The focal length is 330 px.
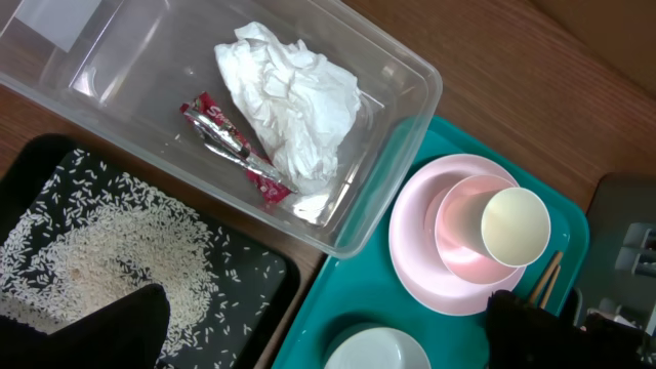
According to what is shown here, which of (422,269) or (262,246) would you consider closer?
(262,246)

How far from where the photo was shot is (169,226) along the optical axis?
338 millimetres

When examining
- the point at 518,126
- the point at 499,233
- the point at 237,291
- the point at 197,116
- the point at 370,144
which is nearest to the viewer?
the point at 197,116

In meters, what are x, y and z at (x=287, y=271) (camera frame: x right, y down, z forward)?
(-0.046, 0.093, 0.362)

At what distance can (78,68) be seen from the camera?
12.33 inches

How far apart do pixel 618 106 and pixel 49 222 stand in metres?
0.702

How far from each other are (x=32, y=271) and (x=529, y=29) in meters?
0.624

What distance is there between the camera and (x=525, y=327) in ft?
0.253

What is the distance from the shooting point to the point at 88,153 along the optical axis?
0.322 metres

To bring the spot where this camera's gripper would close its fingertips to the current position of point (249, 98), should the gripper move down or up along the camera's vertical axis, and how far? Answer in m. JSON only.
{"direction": "up", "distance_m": 0.116}

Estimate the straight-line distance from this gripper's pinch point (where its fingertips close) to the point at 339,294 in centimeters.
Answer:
29.3

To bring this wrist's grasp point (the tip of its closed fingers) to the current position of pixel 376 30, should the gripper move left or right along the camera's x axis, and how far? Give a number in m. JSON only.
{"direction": "right", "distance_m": 0.040}

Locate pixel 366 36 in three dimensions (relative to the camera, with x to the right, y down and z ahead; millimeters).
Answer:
(32, -129, 287)

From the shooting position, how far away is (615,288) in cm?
37.9

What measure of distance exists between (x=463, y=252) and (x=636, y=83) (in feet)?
1.176

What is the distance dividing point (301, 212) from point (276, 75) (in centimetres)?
14.5

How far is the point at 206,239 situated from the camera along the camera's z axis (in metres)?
0.345

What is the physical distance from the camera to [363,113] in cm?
37.8

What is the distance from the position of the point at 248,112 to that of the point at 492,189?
26.6cm

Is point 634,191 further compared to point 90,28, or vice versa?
point 634,191

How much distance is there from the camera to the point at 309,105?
326 mm

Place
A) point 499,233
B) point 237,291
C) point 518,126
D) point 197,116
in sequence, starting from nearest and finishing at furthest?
1. point 197,116
2. point 499,233
3. point 237,291
4. point 518,126

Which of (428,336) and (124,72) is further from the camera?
(428,336)

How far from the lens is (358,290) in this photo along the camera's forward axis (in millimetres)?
378

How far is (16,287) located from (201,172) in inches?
7.82

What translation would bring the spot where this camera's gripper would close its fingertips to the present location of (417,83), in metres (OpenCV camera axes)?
(0.083, -0.129, 0.215)

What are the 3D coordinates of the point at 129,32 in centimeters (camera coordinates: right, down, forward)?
(-19.9, -15.3, 32.7)
